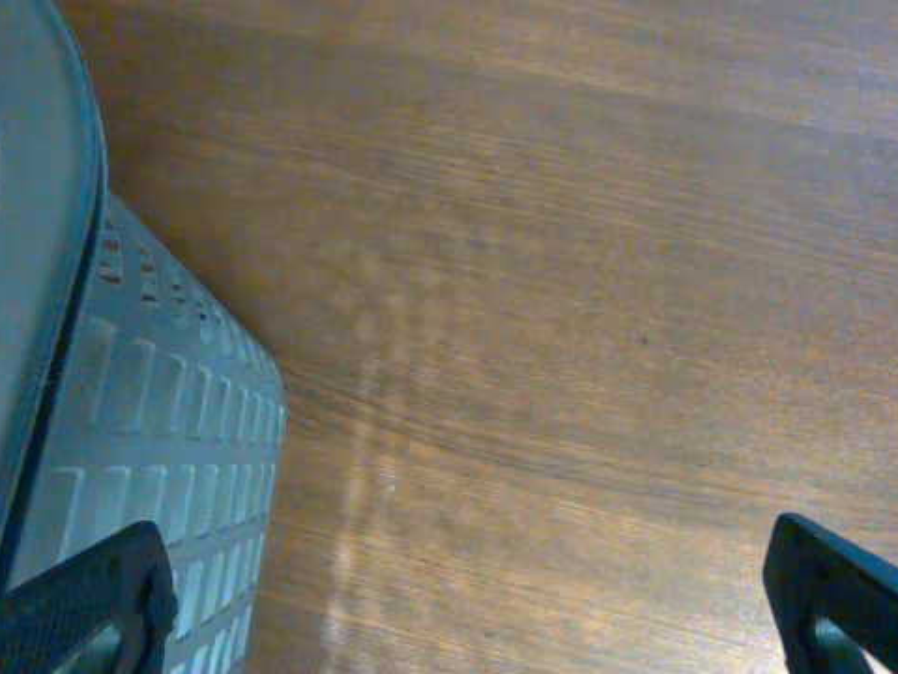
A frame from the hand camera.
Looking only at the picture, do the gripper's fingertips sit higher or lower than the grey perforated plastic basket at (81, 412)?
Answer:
lower
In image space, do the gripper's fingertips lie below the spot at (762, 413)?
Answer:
yes
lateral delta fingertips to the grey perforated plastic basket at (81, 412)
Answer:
left: 3.8 in
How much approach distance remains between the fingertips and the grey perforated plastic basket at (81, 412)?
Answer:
approx. 2.1 in
